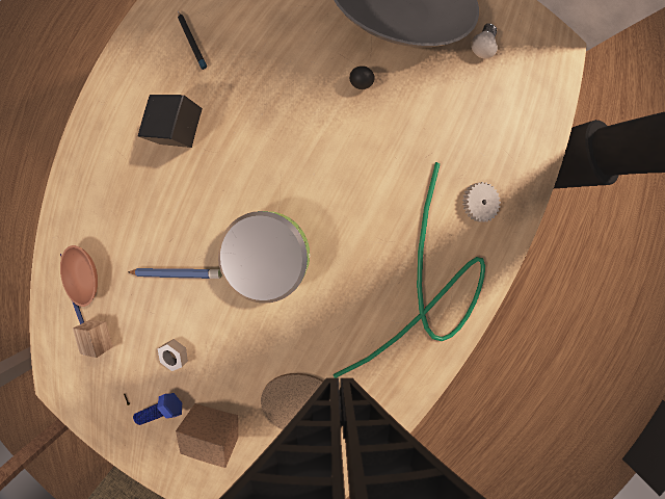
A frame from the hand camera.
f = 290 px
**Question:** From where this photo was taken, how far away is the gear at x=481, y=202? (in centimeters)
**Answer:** 26.5 cm

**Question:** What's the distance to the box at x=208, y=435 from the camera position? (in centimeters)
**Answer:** 26.2 cm

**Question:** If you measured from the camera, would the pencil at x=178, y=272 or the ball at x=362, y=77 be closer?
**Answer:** The ball

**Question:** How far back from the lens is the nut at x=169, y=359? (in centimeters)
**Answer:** 29.7 cm

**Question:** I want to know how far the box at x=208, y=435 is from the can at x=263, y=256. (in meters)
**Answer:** 0.223 m

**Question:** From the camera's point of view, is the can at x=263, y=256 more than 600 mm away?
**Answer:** No

